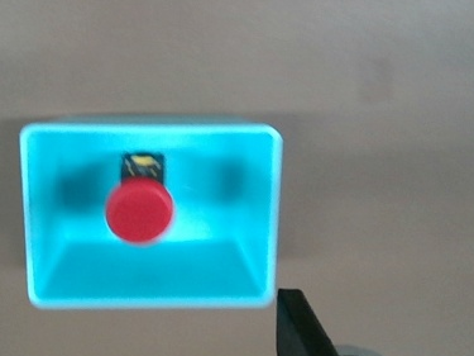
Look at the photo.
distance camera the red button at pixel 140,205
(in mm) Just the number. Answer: 268
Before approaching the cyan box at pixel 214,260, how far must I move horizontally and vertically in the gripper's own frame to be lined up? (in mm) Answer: 44 right; 53 down
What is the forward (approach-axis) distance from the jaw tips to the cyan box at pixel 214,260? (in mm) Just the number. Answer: 175
